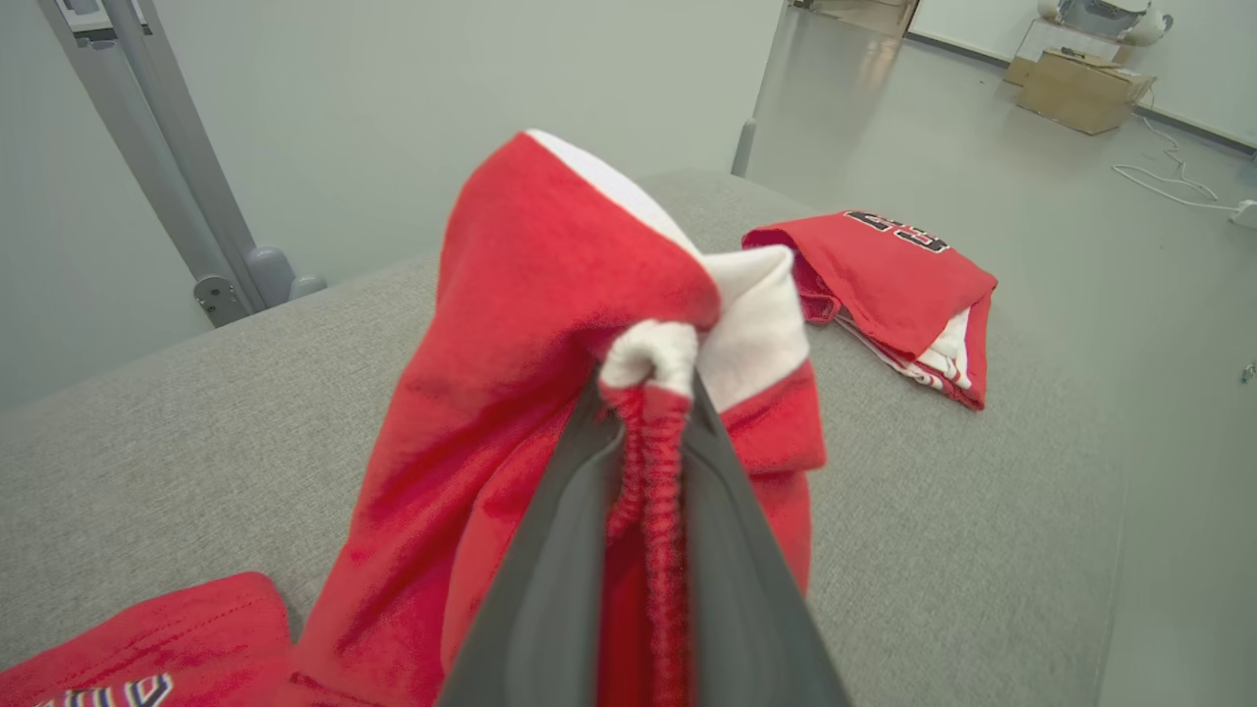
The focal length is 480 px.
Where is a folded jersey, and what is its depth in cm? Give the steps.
Pixel: (884, 275)
Edge pixels: (773, 224), (986, 343)
Size in pixels = √((986 - 773)² + (343 - 224)²) = 244 px
True size ≈ 19.2 cm
Depth = focal length · true size / size in pixels = 480 · 19.2 / 244 = 37.8 cm
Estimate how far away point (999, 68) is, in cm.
305.8
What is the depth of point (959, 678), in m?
0.206
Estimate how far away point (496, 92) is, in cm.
64.4
